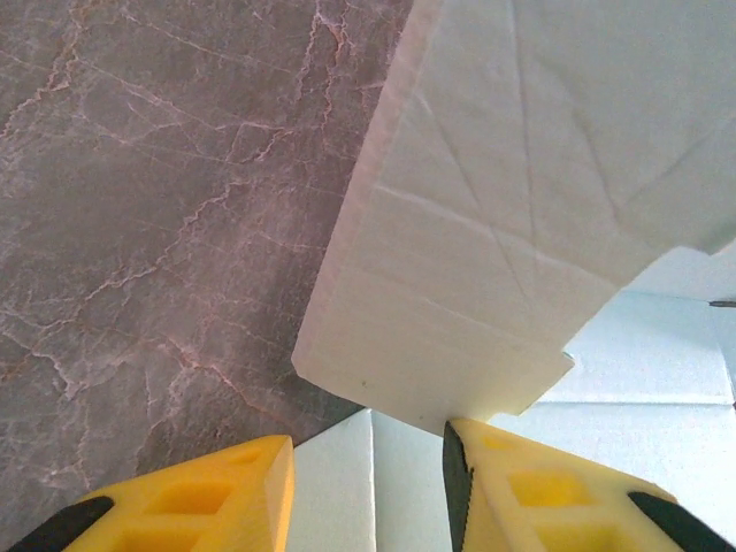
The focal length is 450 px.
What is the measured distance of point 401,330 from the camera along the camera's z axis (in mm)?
80

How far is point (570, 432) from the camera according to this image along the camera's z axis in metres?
0.135

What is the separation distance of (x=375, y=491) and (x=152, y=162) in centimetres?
10.3

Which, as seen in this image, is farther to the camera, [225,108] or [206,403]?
[225,108]

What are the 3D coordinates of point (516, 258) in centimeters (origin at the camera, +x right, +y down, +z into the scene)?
(2.2, -0.3, 6.5)

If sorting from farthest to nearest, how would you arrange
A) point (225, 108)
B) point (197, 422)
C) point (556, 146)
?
point (225, 108), point (197, 422), point (556, 146)

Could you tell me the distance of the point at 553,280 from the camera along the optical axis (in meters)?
0.066

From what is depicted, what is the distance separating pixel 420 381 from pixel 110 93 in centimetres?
11.2

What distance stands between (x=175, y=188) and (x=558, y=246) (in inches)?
3.87

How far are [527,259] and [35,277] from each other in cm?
10.5

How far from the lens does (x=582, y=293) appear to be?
0.067m

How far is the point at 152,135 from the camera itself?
0.403 feet

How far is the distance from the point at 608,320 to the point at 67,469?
6.36 inches

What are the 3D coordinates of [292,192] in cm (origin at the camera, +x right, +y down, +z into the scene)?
(-2.0, -2.5, 13.2)

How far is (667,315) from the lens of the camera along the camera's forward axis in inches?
6.50

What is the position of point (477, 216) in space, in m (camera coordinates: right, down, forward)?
(0.016, -0.008, 0.063)

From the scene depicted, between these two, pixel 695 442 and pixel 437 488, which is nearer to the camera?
pixel 437 488

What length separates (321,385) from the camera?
9.8 centimetres

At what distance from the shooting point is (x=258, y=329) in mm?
115

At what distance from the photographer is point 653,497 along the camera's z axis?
0.062m

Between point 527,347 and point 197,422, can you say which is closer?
point 527,347

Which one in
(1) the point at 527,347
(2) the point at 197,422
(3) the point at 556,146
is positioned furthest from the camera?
(2) the point at 197,422
